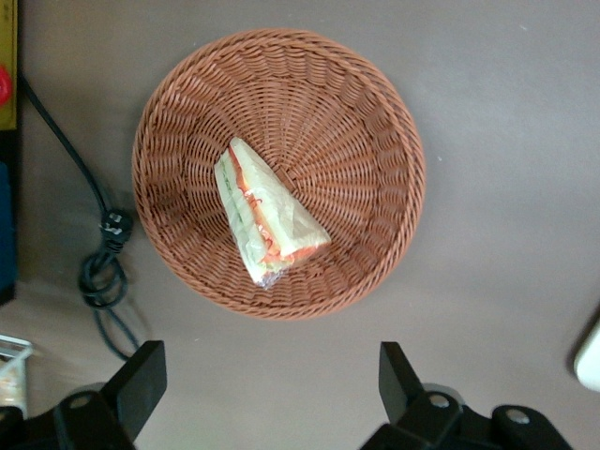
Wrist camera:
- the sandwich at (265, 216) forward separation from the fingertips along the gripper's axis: 16.9cm.
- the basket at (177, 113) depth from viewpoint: 36.8cm.
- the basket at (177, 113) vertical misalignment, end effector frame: Up 13.4cm.
